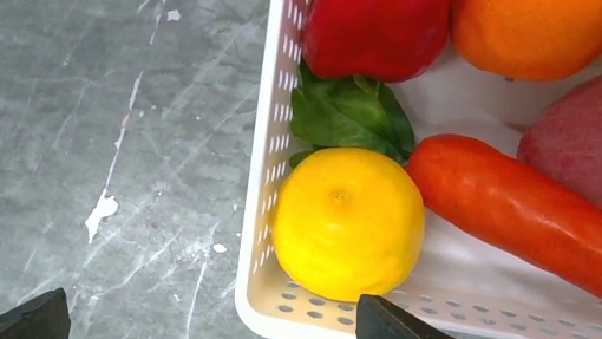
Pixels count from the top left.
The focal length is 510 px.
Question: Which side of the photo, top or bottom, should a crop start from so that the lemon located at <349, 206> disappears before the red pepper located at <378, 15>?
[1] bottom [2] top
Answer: [1]

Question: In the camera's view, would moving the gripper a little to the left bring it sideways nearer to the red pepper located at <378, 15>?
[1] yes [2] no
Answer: [2]

